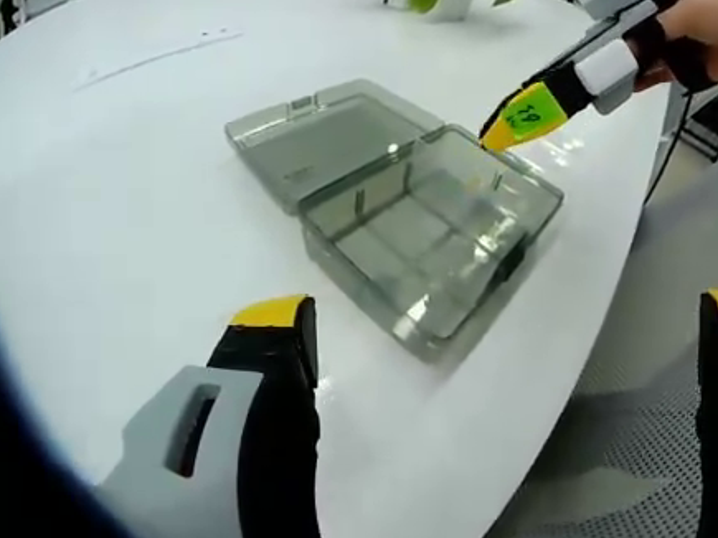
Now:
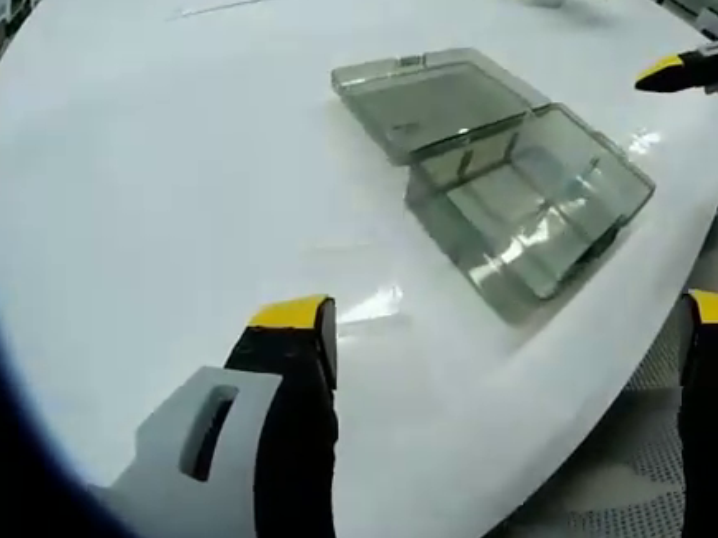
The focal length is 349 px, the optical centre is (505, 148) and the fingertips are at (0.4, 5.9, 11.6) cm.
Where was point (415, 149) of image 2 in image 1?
[303, 197]
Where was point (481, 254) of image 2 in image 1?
[383, 298]
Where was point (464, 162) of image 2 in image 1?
[359, 202]
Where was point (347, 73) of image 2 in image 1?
[240, 125]
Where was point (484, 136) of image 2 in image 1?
[375, 171]
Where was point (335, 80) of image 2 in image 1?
[229, 134]
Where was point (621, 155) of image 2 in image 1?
[522, 168]
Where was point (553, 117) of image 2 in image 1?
[449, 140]
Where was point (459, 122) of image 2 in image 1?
[351, 161]
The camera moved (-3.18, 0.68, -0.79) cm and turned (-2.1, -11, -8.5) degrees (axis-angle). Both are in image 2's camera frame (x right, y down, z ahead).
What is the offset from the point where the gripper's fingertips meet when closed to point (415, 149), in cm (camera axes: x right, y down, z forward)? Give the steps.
In image 1: (303, 197)
Lens distortion: too large to triangulate
Estimated depth ≈ 22.8 cm
Right of the camera = (x - centre x) × depth / focal length = (415 - 505) × 22.8 / 349 = -5.9 cm
Down from the camera = (y - centre y) × depth / focal length = (149 - 148) × 22.8 / 349 = 0.1 cm
From the fingertips = (right, down, depth) - fingertips = (-5.9, 0.1, 22.8) - (0.4, 5.9, 11.6) = (-6.3, -5.8, 11.2) cm
Between the fingers? no
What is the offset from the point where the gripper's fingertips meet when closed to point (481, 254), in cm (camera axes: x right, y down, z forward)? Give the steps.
In image 1: (383, 298)
Lens distortion: too large to triangulate
Estimated depth ≈ 17.5 cm
Right of the camera ≈ -1.2 cm
Down from the camera ≈ 5.6 cm
From the fingertips = (right, down, depth) - fingertips = (-1.2, 5.6, 17.5) - (0.4, 5.9, 11.6) = (-1.6, -0.3, 5.9) cm
Between the fingers? no
